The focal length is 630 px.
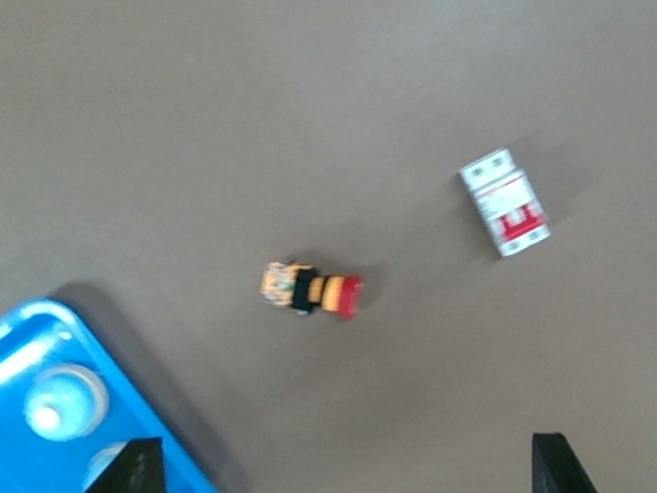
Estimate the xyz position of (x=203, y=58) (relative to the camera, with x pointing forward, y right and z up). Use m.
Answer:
(0.523, -0.103, 0.156)

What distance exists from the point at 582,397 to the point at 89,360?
439mm

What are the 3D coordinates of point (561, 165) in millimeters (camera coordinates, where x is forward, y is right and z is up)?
(500, 194, 68)

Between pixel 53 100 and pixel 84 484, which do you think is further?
pixel 84 484

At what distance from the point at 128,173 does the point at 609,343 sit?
440 mm

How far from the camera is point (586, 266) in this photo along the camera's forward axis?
0.512 m

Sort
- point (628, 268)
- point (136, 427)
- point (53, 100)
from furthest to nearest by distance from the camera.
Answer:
point (136, 427)
point (53, 100)
point (628, 268)

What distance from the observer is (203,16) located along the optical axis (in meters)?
0.517

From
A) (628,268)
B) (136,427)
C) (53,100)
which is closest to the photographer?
(628,268)

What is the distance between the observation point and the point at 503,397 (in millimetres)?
542

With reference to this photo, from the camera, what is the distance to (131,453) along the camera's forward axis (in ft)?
0.475

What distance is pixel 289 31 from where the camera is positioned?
0.510m

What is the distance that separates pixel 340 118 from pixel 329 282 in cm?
13.6

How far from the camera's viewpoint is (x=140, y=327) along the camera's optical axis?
22.55 inches

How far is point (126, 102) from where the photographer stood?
53.8cm

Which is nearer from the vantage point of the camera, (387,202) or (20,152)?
(387,202)

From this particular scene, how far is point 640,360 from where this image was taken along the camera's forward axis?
20.52 inches

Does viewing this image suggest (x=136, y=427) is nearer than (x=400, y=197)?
No

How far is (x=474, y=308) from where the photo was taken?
0.531m

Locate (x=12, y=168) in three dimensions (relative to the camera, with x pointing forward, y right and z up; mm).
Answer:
(561, -271, 68)

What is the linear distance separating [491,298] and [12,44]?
18.10 inches

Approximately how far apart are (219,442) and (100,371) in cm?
12.4

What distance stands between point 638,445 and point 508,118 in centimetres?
31.3
